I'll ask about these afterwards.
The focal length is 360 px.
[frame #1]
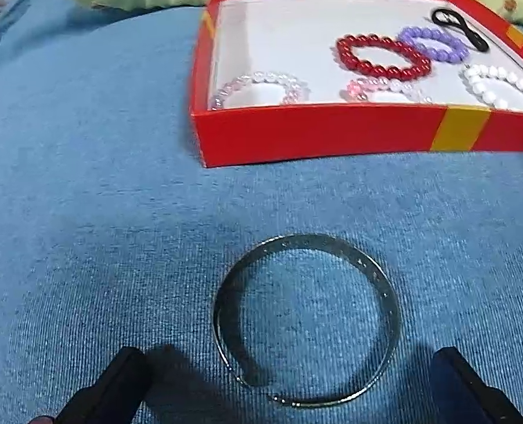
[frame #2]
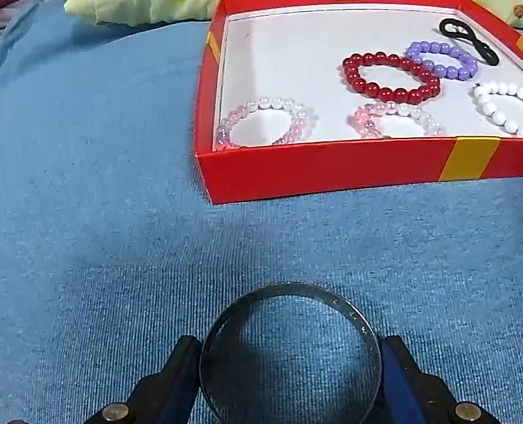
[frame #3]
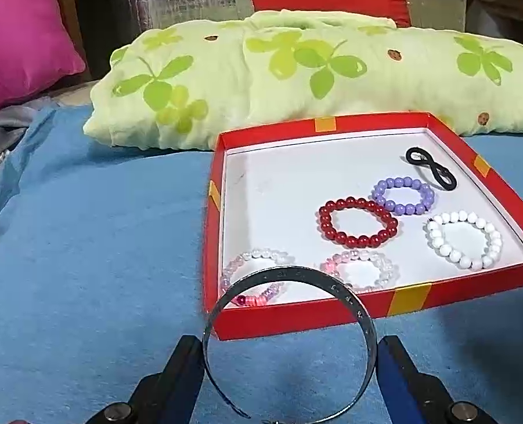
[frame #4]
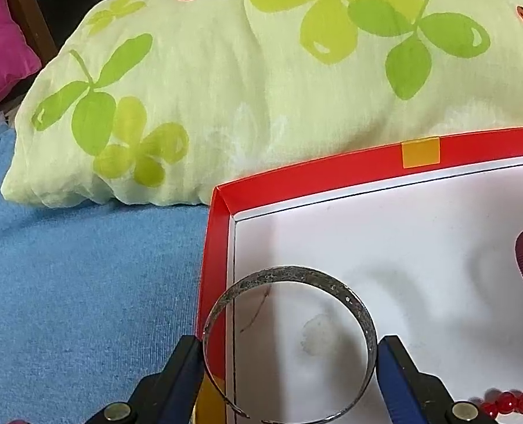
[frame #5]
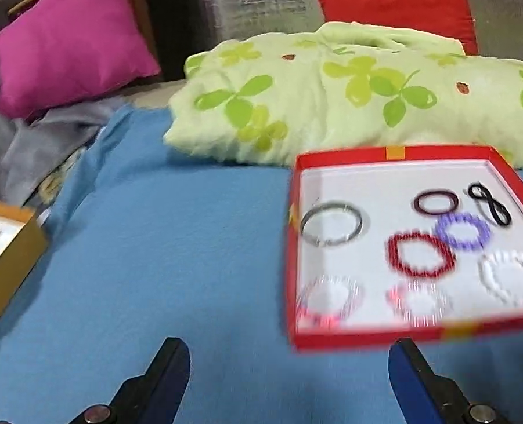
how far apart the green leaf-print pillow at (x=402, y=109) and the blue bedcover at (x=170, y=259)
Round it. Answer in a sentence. The 3D distance between the green leaf-print pillow at (x=402, y=109) and the blue bedcover at (x=170, y=259) comes to 34 cm.
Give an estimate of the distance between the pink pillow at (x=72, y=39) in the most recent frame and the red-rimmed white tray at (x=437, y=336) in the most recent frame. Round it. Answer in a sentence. As the crow flies, the pink pillow at (x=72, y=39) in the most recent frame to the red-rimmed white tray at (x=437, y=336) in the most recent frame is 84 cm.
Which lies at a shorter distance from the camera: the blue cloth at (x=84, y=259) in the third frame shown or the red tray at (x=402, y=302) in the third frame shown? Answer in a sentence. In the comparison between the blue cloth at (x=84, y=259) in the third frame shown and the red tray at (x=402, y=302) in the third frame shown, the closer to the camera is the red tray.
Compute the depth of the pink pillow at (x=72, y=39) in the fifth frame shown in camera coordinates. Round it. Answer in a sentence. Looking through the camera, the pink pillow at (x=72, y=39) in the fifth frame shown is about 64 cm away.
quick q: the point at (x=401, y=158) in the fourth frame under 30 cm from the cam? Yes
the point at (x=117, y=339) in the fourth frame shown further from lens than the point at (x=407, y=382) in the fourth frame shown Yes
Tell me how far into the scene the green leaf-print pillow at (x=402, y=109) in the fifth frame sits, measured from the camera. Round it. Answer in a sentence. The green leaf-print pillow at (x=402, y=109) in the fifth frame sits 43 cm from the camera.
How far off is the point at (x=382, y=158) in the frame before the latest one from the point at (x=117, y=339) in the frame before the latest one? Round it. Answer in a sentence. As the crow flies, the point at (x=117, y=339) in the frame before the latest one to the point at (x=382, y=158) in the frame before the latest one is 19 cm.
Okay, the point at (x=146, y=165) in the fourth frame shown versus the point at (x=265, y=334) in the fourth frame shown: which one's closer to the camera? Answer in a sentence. Out of the point at (x=146, y=165) in the fourth frame shown and the point at (x=265, y=334) in the fourth frame shown, closest to the camera is the point at (x=265, y=334) in the fourth frame shown.
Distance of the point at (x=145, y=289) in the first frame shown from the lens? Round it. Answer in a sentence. The point at (x=145, y=289) in the first frame shown lies at roughly 13 cm from the camera.
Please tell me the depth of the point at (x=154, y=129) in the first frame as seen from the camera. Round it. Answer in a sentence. Along the camera's viewing axis, the point at (x=154, y=129) in the first frame is 19 cm out.
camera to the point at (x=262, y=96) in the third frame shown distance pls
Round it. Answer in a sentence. The point at (x=262, y=96) in the third frame shown has a depth from the camera of 42 cm.
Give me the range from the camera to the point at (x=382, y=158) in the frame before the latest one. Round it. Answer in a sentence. From where the picture was taken, the point at (x=382, y=158) in the frame before the latest one is about 20 cm away.
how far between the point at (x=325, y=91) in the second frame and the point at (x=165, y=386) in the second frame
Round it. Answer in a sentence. The Euclidean distance from the point at (x=325, y=91) in the second frame to the point at (x=165, y=386) in the second frame measures 19 cm.
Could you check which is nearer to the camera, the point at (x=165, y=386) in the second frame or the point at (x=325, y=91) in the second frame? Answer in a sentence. When the point at (x=165, y=386) in the second frame and the point at (x=325, y=91) in the second frame are compared by distance to the camera, the closer is the point at (x=165, y=386) in the second frame.
